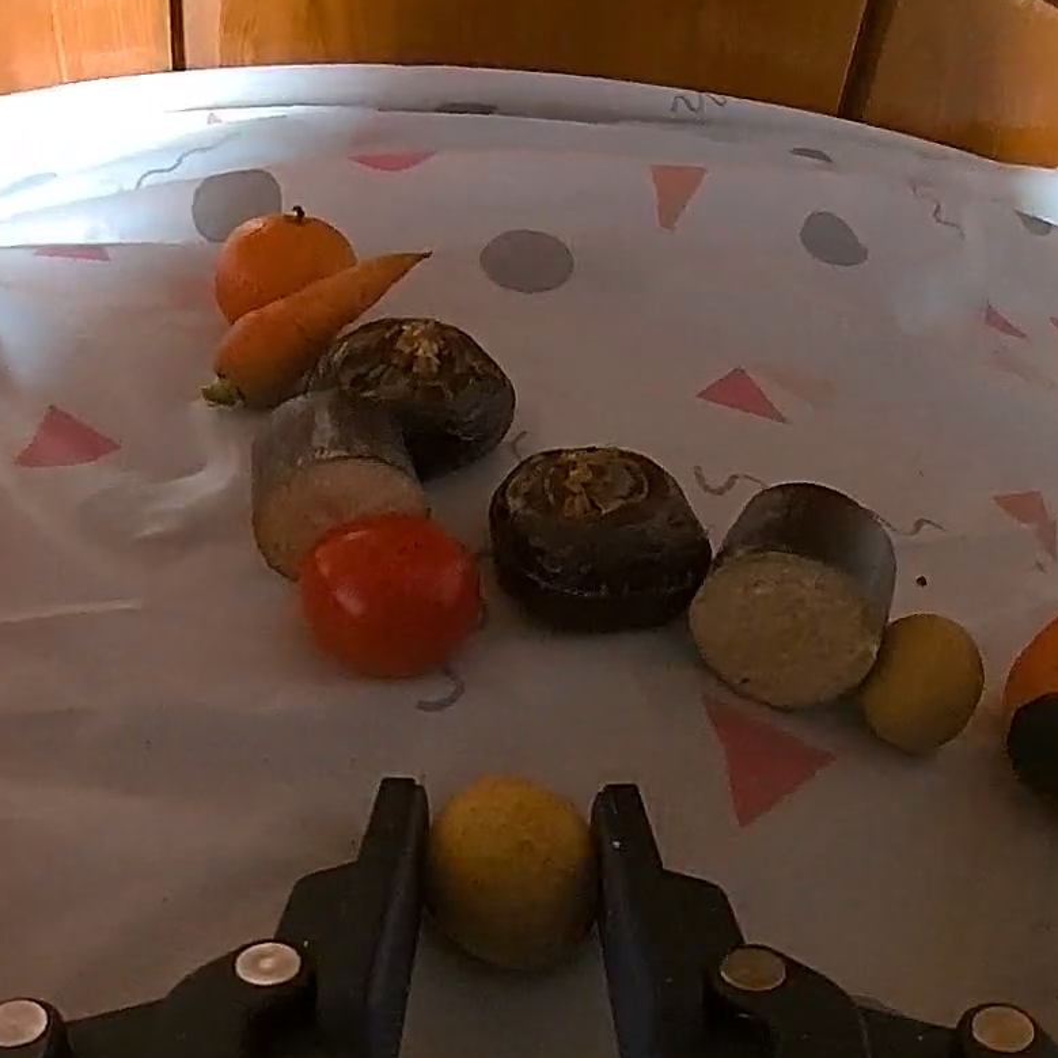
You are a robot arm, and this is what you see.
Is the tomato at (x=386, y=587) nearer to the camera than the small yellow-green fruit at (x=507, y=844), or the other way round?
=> the small yellow-green fruit
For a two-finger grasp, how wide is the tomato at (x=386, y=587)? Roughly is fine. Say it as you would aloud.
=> one inch
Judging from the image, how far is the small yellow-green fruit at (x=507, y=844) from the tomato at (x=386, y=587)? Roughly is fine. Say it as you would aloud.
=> two inches
